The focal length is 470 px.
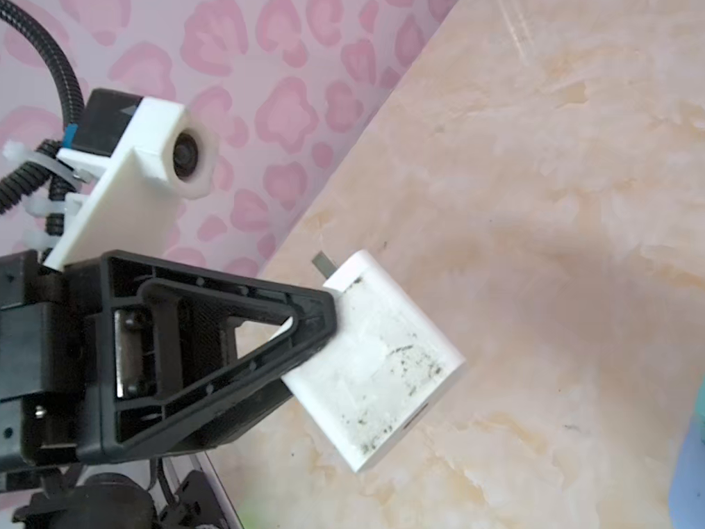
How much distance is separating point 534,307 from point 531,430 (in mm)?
91

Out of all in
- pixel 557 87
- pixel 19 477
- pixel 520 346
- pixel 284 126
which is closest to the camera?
pixel 19 477

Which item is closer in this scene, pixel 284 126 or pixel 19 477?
pixel 19 477

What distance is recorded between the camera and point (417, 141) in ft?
1.812

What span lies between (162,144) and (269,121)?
0.493m

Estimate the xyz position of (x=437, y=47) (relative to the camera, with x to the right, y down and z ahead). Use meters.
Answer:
(0.115, -0.260, 0.629)

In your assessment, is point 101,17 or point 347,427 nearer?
point 347,427

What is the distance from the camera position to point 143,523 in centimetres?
33.5

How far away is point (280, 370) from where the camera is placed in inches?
5.97

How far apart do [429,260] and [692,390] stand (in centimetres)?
24.5

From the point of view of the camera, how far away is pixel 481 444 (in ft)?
1.038

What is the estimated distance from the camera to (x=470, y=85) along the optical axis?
1.776 feet

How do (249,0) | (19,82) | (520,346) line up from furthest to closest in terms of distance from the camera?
(249,0), (19,82), (520,346)

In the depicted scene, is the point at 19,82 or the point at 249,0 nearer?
the point at 19,82

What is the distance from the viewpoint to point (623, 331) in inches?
11.48

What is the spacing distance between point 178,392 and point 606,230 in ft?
1.047

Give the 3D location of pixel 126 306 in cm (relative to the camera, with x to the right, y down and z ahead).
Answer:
(-6.7, 1.3, 15.3)

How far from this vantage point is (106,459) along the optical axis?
0.469 ft

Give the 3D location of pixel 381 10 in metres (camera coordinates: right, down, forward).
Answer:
(0.047, -0.325, 0.688)

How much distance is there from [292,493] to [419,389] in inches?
12.39

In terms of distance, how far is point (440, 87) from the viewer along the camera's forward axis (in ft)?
1.891

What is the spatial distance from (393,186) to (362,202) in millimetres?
43

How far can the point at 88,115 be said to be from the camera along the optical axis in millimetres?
198
